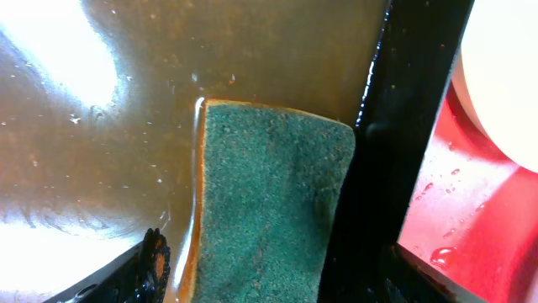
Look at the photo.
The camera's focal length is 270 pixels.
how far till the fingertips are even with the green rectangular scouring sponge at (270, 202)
approx. 1.9 centimeters

